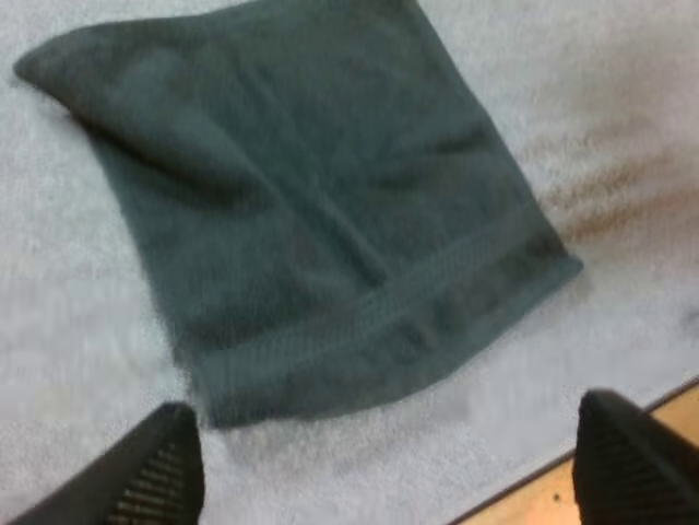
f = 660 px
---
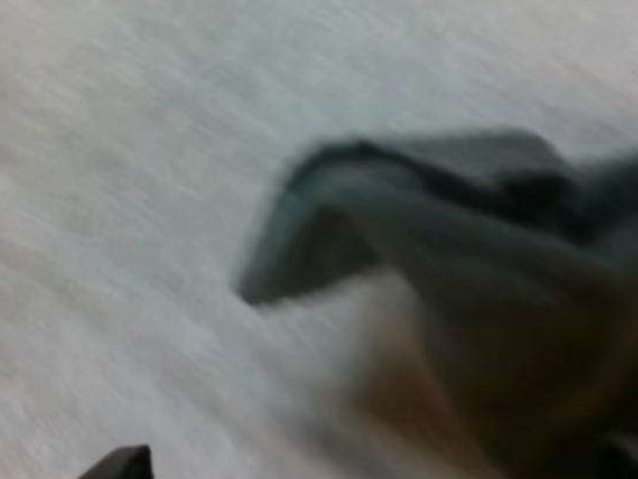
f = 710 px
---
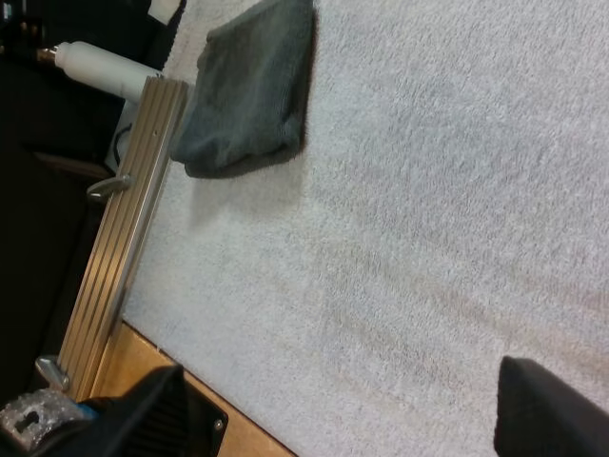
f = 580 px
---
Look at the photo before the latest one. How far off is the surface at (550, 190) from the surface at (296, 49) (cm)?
15 centimeters

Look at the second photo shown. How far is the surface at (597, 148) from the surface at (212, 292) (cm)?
19 centimeters

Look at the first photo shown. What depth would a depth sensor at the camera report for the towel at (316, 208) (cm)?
42 centimeters

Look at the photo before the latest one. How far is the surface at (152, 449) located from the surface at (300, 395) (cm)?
8 centimeters

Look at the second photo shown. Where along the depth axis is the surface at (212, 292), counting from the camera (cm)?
35 centimeters

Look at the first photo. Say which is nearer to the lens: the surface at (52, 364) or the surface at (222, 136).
The surface at (52, 364)

